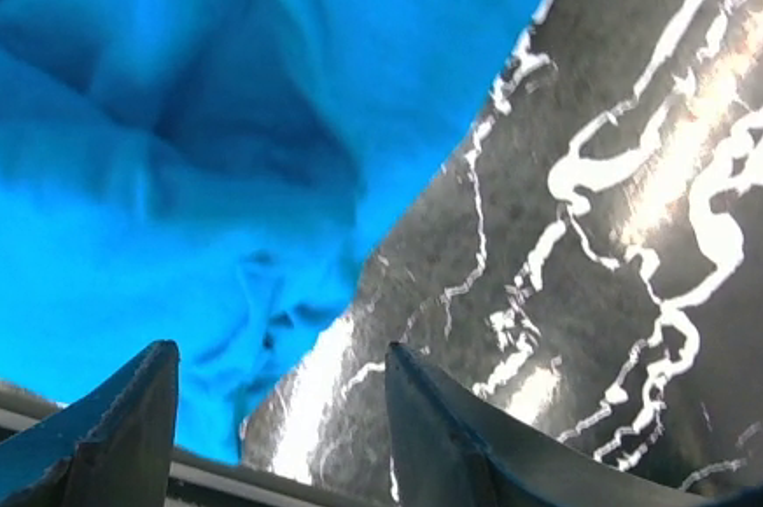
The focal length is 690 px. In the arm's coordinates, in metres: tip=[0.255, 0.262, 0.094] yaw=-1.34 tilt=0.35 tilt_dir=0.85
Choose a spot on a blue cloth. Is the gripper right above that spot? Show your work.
Blue cloth: at (91, 100)
Where the gripper would land: (313, 256)
Offset right in the picture ≈ -0.066 m
Offset up in the picture ≈ 0.033 m
Picture right, in the arm's axes = (cos(yaw), sin(yaw)) = (cos(-1.34), sin(-1.34)) = (0.229, -0.973)
Picture up, in the arm's axes = (-sin(yaw), cos(yaw)) = (0.973, 0.229)
Move = offset right × picture right + offset up × picture up = -0.066 × (0.229, -0.973) + 0.033 × (0.973, 0.229) = (0.017, 0.072) m
New position = tip + move = (0.255, 0.262) + (0.017, 0.072) = (0.272, 0.334) m
Distance to move = √(0.017² + 0.072²) = 0.074 m
Lined up (within 0.02 m)? 0.074 ≥ 0.02, so no
